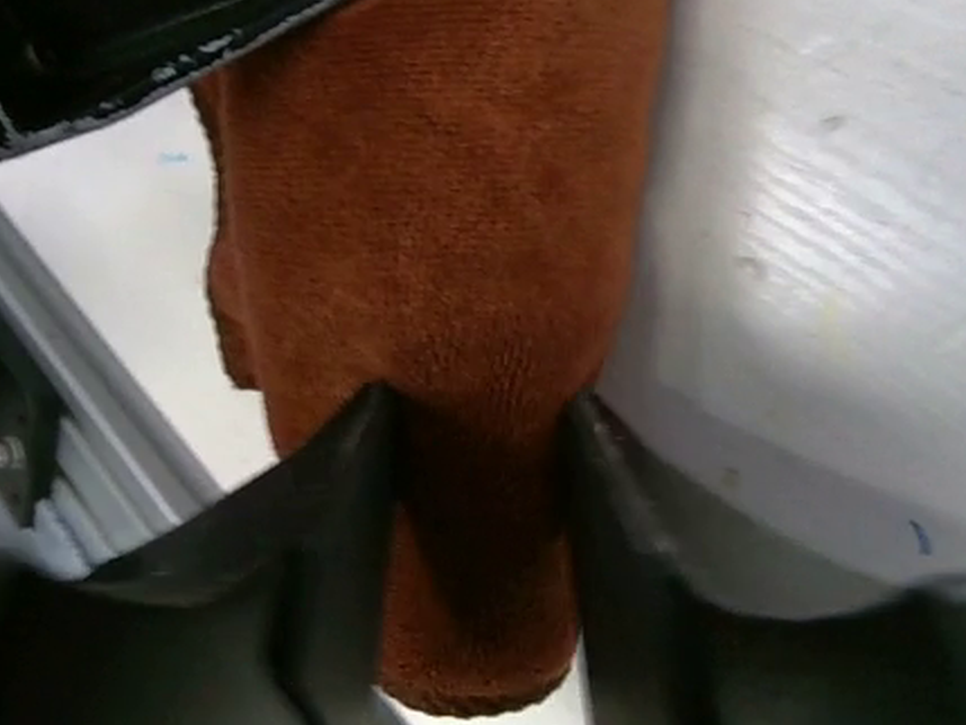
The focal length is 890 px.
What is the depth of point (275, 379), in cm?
14.4
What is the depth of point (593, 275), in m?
0.13
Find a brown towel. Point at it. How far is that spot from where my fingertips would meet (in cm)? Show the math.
Where the fingertips would meet: at (478, 404), depth ≈ 14.9 cm
Brown towel: at (431, 158), depth ≈ 12.5 cm
Forward = object depth - fingertip depth = 12.5 - 14.9 = -2.4 cm
Right of the fingertips ≈ -0.6 cm
Down from the fingertips ≈ -3.8 cm
Distance = √(forward² + right² + down²) = √((-2.4)² + (-0.6)² + (-3.8)²) = 4.5 cm
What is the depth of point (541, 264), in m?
0.13
